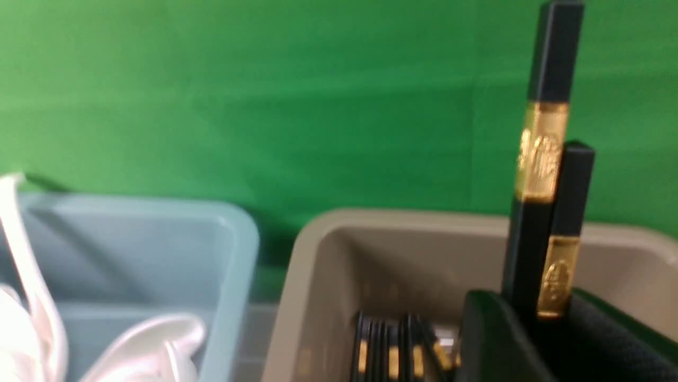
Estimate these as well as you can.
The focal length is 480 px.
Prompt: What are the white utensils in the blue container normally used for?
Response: Eating or serving soup

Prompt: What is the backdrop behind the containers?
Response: The backdrop is a plain green sheet with slight creases.

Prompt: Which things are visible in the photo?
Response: Two bins, black and gold chopsticks, white spoons, a black gripper and a green backdrop

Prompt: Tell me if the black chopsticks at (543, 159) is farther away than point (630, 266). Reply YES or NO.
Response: NO

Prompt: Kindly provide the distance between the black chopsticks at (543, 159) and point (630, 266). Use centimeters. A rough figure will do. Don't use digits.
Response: Twenty-two centimetres

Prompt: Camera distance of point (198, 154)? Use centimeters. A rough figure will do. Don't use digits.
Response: Twenty-six centimetres

